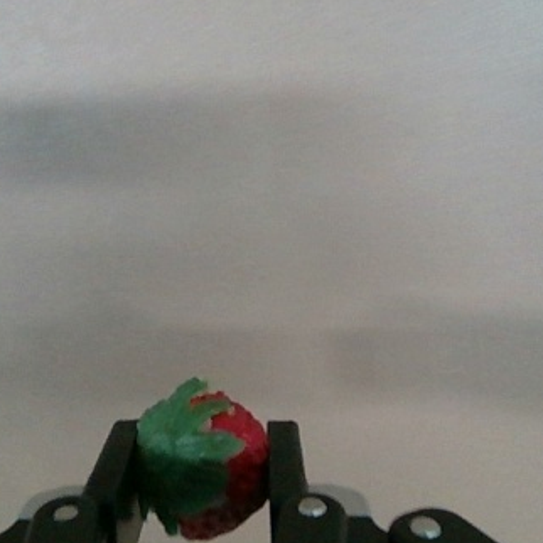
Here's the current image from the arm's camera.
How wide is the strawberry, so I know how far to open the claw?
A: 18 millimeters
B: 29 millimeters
B
